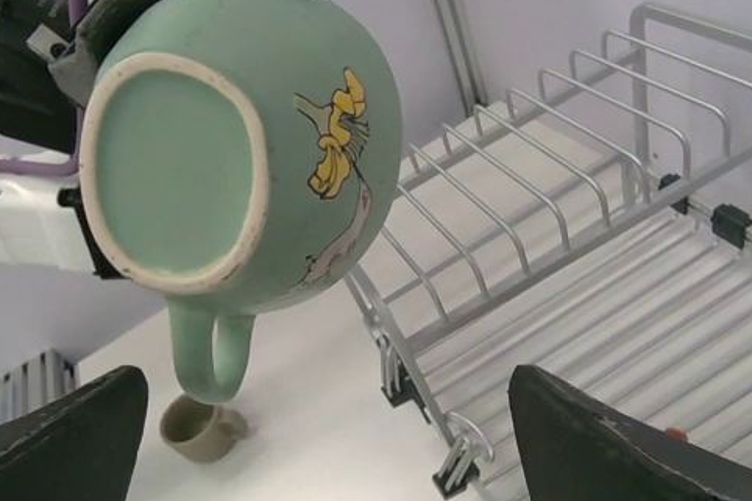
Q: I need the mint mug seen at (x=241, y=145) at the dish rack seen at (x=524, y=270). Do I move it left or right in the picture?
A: Right
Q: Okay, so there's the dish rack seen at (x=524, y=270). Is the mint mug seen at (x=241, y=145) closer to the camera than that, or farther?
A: Closer
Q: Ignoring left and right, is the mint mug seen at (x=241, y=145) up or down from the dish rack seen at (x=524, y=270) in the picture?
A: Up
